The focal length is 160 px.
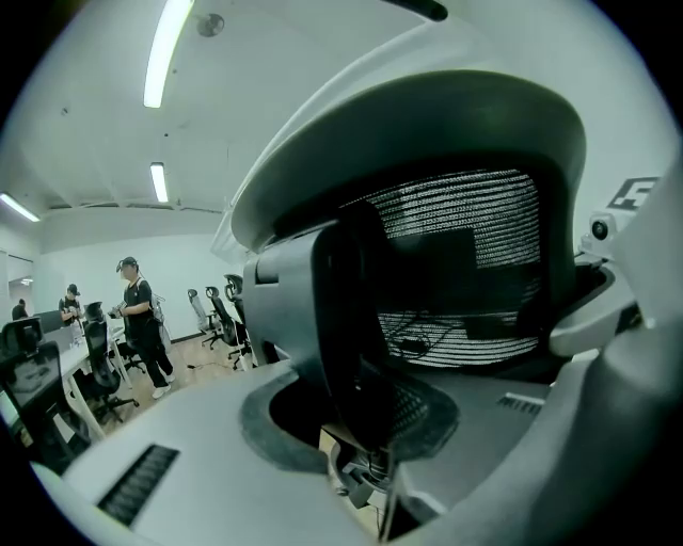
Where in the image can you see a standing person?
(134, 319)

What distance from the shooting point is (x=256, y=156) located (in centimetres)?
215.9
